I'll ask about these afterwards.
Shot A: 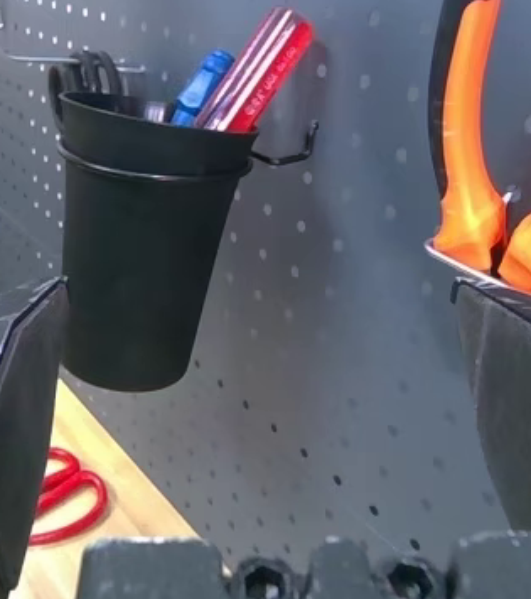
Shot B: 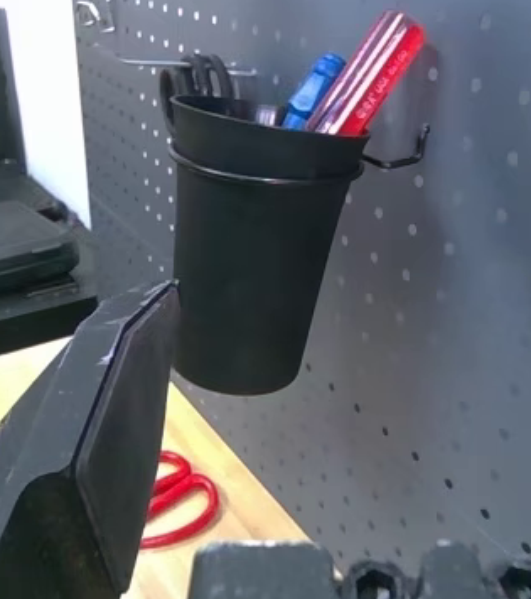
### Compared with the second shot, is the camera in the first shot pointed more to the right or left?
right

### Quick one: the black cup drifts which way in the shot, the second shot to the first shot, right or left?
left

